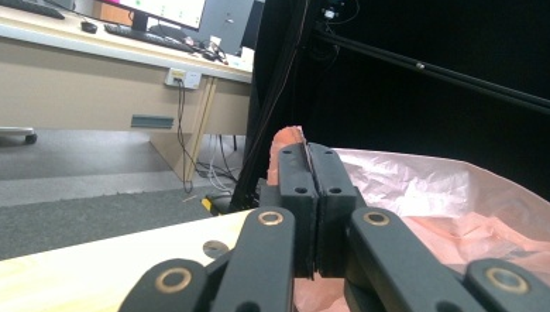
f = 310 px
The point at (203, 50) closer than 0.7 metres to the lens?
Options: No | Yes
No
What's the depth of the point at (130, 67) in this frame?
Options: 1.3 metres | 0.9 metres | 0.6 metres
1.3 metres
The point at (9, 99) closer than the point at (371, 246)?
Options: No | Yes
No
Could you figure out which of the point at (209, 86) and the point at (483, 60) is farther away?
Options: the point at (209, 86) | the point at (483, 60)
the point at (209, 86)
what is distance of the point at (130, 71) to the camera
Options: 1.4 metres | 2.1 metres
1.4 metres
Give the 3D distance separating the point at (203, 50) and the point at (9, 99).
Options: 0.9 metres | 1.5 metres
0.9 metres
